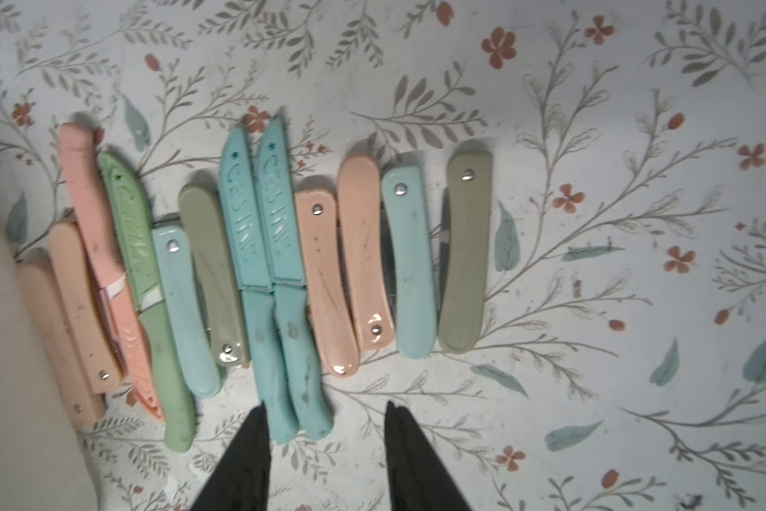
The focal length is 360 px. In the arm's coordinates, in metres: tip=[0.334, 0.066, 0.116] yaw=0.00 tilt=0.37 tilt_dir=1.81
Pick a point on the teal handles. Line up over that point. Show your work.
Teal handles: pixel (296, 370)
Spot straight below the gripper: (351, 303)
Gap right in the image ≈ -0.031 m
Gap up in the image ≈ -0.037 m
Image right, in the arm's axes = (cos(yaw), sin(yaw)) = (cos(0.00), sin(0.00)) = (1.000, 0.000)
Image up, in the arm's axes = (-sin(yaw), cos(yaw)) = (0.000, 1.000)
Move = gap right × image right + gap up × image up = -0.031 × (1.000, 0.000) + (-0.037) × (0.000, 1.000) = (-0.031, -0.037) m
New position = tip + move = (0.334, 0.066) + (-0.031, -0.037) = (0.303, 0.029) m
Distance to move = √((-0.031)² + (-0.037)²) = 0.048 m
Lined up to begin with (within 0.02 m)? 0.048 ≥ 0.02, so no
